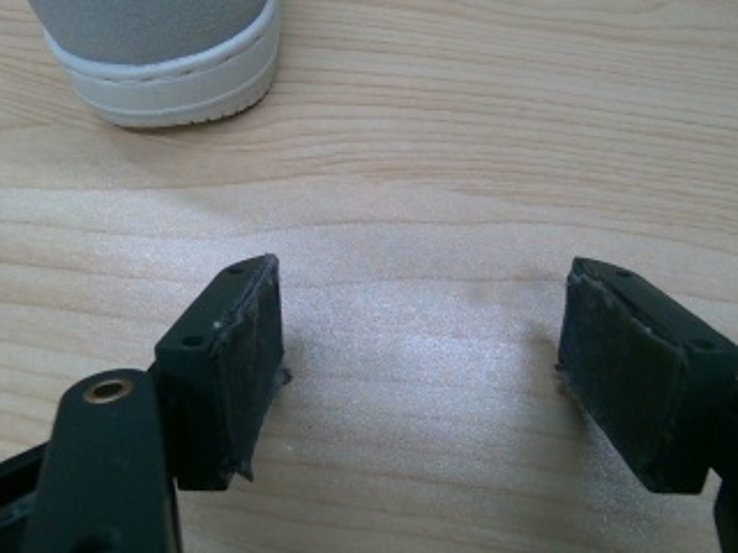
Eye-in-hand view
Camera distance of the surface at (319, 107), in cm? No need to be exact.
Depth: 14cm.
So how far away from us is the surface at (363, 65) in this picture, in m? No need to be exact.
Maybe 0.15m.
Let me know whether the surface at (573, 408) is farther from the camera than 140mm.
No
